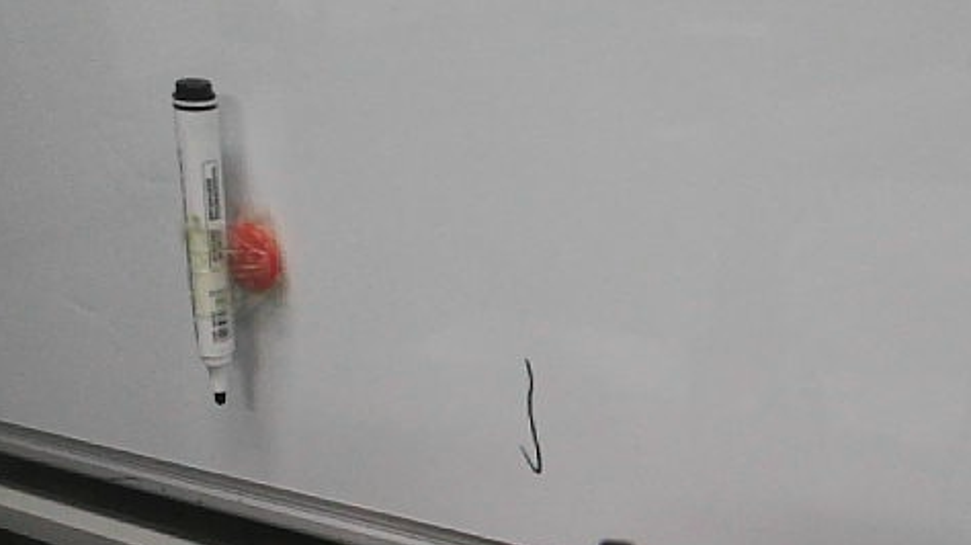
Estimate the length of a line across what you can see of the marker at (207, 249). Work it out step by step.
Physical size ≈ 13.3 cm
Edges: (193, 78), (221, 402)
Size in pixels = √((221 - 193)² + (402 - 78)²) = 325 px
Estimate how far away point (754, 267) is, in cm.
31.5
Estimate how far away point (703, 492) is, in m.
0.356
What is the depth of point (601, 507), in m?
0.379
